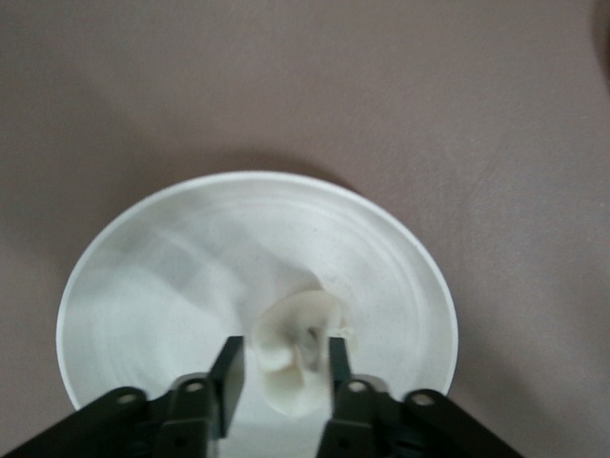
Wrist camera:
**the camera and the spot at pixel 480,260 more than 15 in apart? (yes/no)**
no

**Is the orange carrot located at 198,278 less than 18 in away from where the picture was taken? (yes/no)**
There isn't an orange carrot in this view.

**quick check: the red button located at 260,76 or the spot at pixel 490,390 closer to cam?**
This image doesn't seem to have a red button in it.

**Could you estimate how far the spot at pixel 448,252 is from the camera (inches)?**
Approximately 7.7 in.

